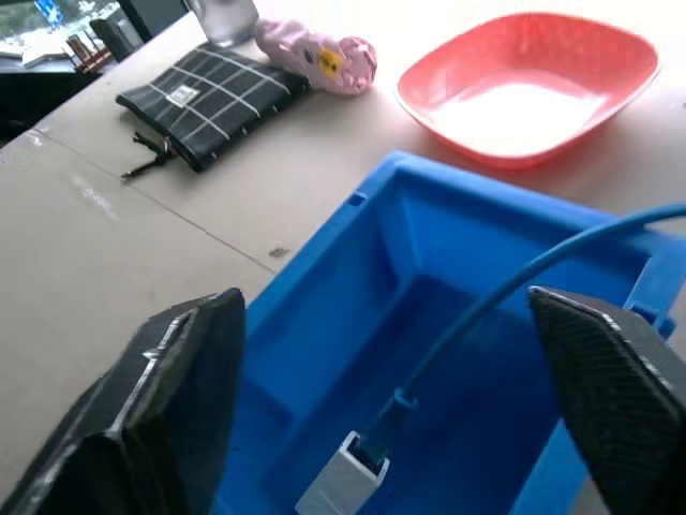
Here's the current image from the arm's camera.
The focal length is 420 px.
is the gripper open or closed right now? it's open, with a wide gap between the two black fingers.
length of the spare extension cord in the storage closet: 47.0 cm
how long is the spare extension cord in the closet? 47.0 cm
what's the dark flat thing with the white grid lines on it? it looks like a small fabric zip pouch with a checked pattern.
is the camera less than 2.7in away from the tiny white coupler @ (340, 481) no
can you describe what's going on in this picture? a gripper is over a blue plastic bin on a light tabletop, and a blue cable with a small white block on its end hangs down into the bin. behind it there's a reddish-pink bowl, a dark checked pouch, a shiny pink item and something clear. part of a darker, cluttered area shows in the top left corner.
